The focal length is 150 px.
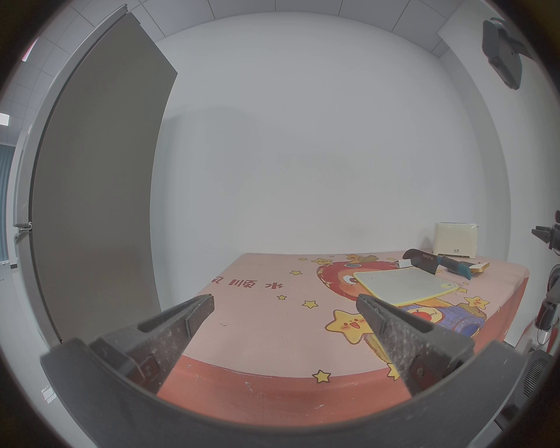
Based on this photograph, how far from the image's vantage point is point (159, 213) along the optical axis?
706 millimetres

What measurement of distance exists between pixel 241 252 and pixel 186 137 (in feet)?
2.291

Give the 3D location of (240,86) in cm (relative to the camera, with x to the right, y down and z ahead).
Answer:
(-22.2, -78.3, 67.1)

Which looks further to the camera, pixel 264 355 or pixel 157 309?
pixel 157 309

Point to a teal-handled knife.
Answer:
[442,263]

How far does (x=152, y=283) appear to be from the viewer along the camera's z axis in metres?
0.506

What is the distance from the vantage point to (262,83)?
666 millimetres

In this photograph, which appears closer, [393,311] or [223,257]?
[393,311]

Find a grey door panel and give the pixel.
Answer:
(92,192)

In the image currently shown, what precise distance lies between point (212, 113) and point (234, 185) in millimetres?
453

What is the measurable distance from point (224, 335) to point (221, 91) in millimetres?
1085

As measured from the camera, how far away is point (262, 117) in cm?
67.7

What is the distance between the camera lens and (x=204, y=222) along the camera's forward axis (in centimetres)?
70.1

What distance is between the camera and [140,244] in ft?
1.506

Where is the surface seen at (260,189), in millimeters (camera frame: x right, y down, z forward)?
(-85, -154, 690)

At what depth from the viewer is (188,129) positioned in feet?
2.261

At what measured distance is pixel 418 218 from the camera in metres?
0.672

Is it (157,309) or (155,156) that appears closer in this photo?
(157,309)

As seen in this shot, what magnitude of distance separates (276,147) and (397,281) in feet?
2.318
